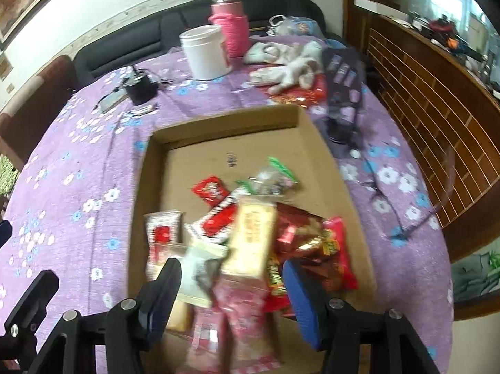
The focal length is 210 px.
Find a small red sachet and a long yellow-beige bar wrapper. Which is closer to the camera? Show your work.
Small red sachet: at (209, 189), depth ≈ 22.5 cm
Long yellow-beige bar wrapper: at (254, 236), depth ≈ 17.9 cm
Depths: 17.9 < 22.5
Answer: long yellow-beige bar wrapper
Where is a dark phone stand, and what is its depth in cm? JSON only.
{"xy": [343, 95], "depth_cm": 19.3}
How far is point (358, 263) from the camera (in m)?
0.16
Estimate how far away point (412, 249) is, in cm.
16.0
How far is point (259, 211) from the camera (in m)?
0.19
